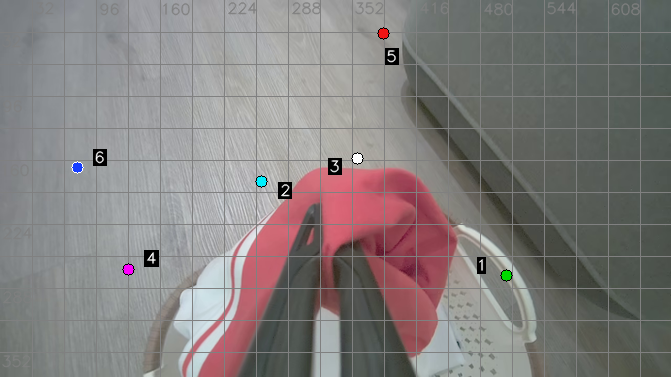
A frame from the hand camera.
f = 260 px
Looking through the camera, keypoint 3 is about 46.6 cm away.
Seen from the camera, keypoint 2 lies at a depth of 42.1 cm.
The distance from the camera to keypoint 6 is 38.9 cm.
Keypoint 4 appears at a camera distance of 33.5 cm.
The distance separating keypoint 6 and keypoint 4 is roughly 19.9 cm.
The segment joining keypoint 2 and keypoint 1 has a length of 34.7 cm.
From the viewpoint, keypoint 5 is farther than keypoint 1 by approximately 43.0 cm.
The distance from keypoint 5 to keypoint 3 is 39.5 cm.
